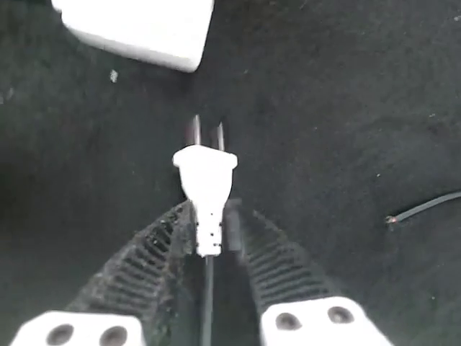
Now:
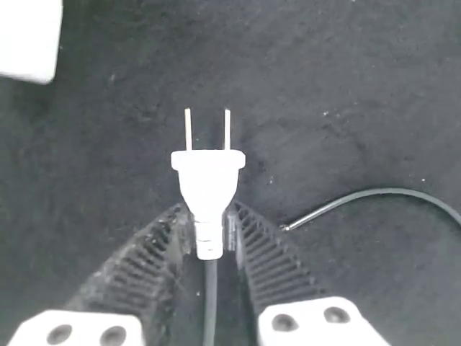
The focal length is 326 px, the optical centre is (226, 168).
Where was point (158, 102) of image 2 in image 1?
[281, 96]
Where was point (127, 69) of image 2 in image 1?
[257, 65]
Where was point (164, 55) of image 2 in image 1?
[291, 55]
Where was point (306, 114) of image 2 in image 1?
[411, 117]
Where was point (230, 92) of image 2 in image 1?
[345, 92]
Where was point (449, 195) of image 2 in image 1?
out of view
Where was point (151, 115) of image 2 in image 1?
[273, 108]
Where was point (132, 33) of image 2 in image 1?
[265, 34]
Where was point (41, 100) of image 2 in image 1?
[180, 87]
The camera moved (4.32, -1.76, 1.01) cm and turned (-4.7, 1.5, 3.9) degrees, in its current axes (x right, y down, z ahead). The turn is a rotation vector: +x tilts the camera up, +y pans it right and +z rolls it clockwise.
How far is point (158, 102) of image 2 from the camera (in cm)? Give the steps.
In image 1: (281, 96)
Lens distortion: small
Corrected for the turn = (281, 96) rotated by (4.7, -1.5, -3.9) degrees = (267, 64)
Shift in x = 267 - 158 = 109 px
Pixels from centre = 267 - 226 = 41 px
Depth = (focal length * move right - pixels from centre * move ahead) / shift = (326 * 4.32 - 41 * 1.01) / 109 = (1408.32 - 41.41) / 109 = 1366.91 / 109 = 12.5 cm
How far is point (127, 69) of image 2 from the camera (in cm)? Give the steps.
In image 1: (257, 65)
Lens distortion: small
Corrected for the turn = (257, 65) rotated by (4.7, -1.5, -3.9) degrees = (241, 33)
Shift in x = 241 - 127 = 114 px
Pixels from centre = 241 - 226 = 15 px
Depth = (focal length * move right - pixels from centre * move ahead) / shift = (326 * 4.32 - 15 * 1.01) / 114 = (1408.32 - 15.15) / 114 = 1393.17 / 114 = 12.2 cm
